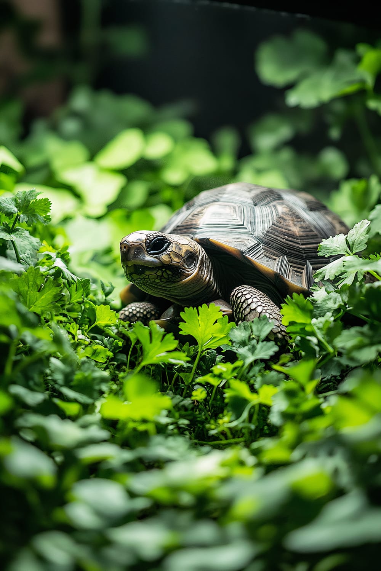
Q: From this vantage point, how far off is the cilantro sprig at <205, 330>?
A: Somewhere near 38.4 cm.
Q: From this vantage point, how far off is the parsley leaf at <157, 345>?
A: Somewhere near 34.5 cm.
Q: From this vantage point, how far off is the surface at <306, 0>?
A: Somewhere near 53.4 cm.
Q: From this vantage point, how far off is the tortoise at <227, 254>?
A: Somewhere near 48.3 cm.
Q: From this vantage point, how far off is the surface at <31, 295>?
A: Somewhere near 36.3 cm.
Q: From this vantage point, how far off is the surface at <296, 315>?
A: Somewhere near 36.7 cm.
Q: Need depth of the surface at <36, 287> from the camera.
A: Looks like 36.6 cm.
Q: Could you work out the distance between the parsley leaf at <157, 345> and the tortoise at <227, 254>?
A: approx 15.9 cm
